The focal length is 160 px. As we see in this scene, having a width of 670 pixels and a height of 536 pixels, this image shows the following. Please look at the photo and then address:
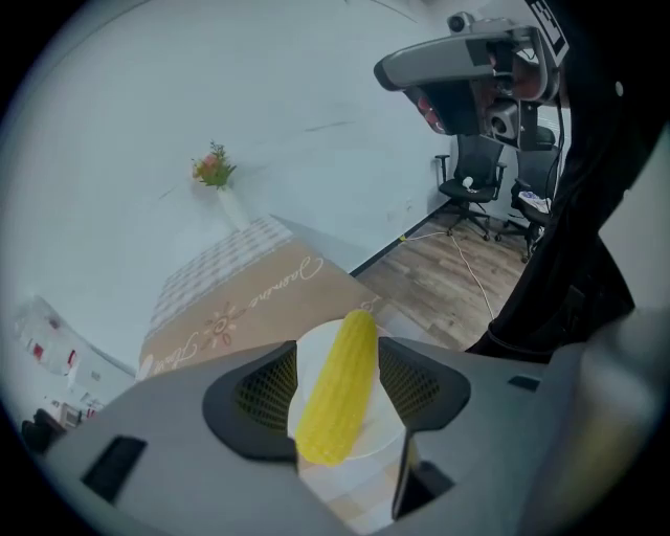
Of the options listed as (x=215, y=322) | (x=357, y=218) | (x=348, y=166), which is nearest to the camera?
(x=215, y=322)

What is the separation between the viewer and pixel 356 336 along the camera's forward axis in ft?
0.480

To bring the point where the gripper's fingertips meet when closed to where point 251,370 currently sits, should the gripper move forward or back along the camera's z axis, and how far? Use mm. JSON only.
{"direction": "back", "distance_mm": 57}

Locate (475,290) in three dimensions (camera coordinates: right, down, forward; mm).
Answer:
(1026, 190, 931)

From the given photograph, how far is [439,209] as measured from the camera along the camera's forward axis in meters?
1.680

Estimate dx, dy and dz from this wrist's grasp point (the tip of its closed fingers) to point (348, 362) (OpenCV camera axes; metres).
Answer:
(0.003, 0.036, 0.020)

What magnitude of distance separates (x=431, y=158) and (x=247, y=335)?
6.182ft

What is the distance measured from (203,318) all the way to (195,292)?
0.505 feet

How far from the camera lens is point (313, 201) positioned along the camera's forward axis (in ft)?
2.728

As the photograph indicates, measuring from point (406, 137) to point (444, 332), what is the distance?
1.424m

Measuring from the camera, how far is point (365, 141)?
0.827m

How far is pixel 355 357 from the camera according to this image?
13.3 cm

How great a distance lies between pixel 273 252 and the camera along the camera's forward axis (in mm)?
416

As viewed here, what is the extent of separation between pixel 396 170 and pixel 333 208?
2.070 ft

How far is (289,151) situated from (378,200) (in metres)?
0.705

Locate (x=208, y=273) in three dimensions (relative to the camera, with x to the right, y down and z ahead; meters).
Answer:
(-0.417, 0.030, 0.438)

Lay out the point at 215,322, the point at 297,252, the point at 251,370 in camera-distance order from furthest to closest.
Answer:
the point at 297,252
the point at 215,322
the point at 251,370

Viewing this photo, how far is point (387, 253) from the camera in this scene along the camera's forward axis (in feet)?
4.698

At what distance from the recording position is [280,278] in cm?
32.4

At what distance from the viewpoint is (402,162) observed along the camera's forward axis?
106.3 cm

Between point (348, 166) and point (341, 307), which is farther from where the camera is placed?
point (348, 166)

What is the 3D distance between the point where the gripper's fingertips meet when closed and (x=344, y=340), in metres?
0.041

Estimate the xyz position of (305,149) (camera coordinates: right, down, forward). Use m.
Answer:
(-0.153, -0.575, 0.677)

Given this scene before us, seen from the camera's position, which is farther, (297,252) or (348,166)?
(348,166)

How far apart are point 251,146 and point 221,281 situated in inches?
23.16

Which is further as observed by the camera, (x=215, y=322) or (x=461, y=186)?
(x=461, y=186)

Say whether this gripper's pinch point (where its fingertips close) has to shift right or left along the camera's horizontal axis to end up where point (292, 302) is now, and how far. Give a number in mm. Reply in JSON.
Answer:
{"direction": "left", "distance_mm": 84}
